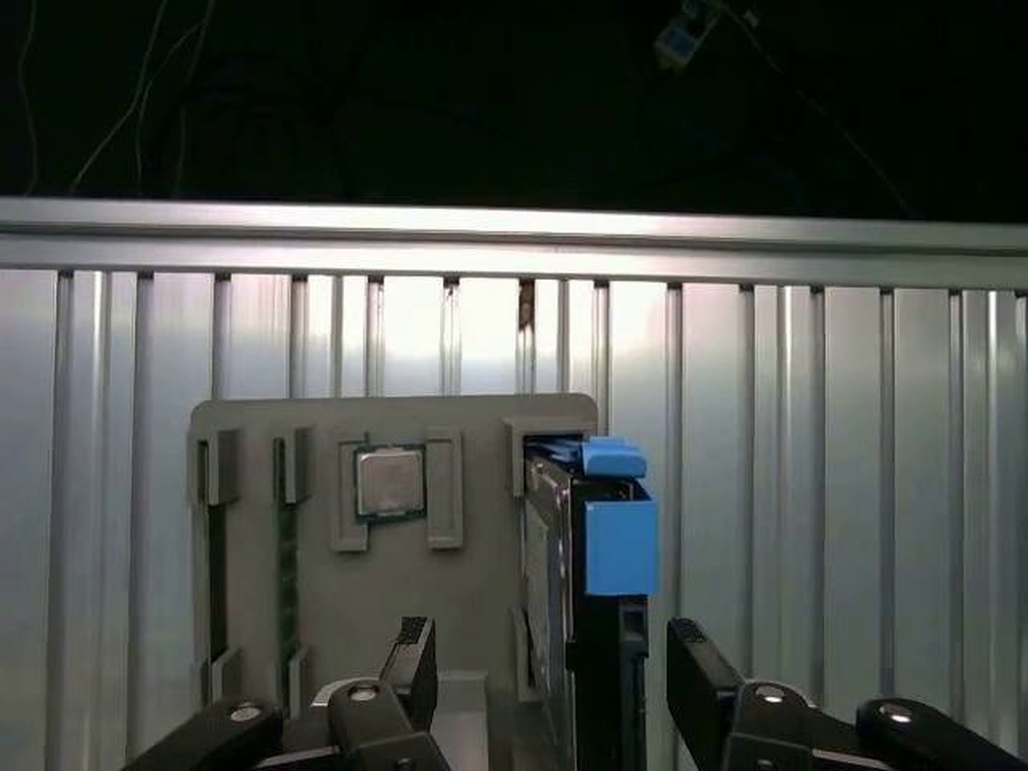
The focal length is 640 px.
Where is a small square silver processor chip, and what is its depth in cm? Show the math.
Pixel: (391, 473)
Edges: (390, 447), (390, 514)
Span in the image = 514 − 447 = 67 px
Actual span ≈ 3.4 cm
Distance from the camera = focal length × actual span ÷ span in the image = 640 × 3.4 ÷ 67 = 32.5 cm
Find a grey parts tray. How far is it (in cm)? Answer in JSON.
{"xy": [350, 514], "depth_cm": 31.5}
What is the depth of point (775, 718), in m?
0.098
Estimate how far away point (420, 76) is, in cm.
108.4
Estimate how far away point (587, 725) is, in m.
0.179
